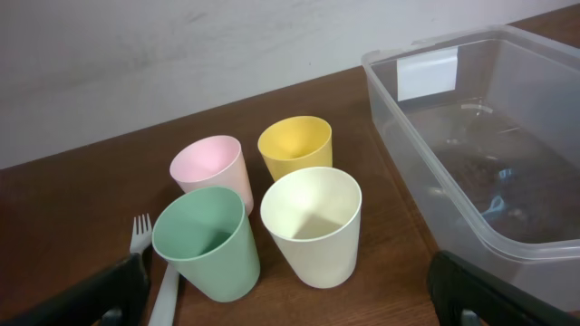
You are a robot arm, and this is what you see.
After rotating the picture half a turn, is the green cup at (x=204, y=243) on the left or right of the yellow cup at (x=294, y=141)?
right
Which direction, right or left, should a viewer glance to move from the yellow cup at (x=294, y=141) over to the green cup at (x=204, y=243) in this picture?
left
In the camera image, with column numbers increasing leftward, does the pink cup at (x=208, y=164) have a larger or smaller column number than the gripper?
larger
